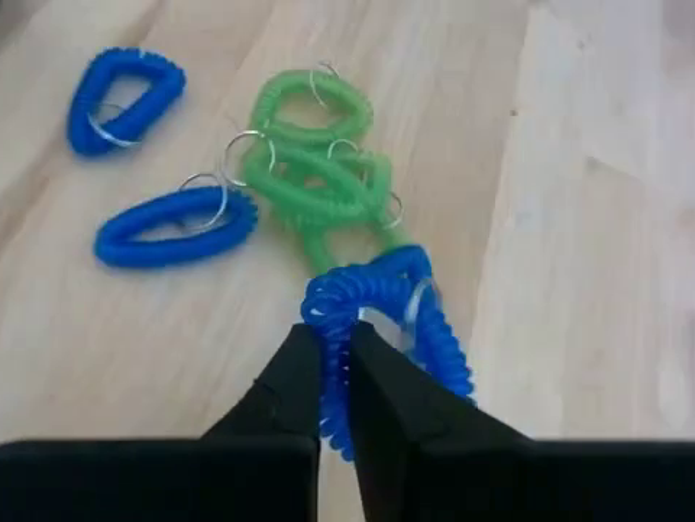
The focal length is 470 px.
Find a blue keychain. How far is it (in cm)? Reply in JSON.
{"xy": [96, 138], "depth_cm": 18.8}
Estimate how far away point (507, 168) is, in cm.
23.8
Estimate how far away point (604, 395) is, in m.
0.21
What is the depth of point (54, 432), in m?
0.16
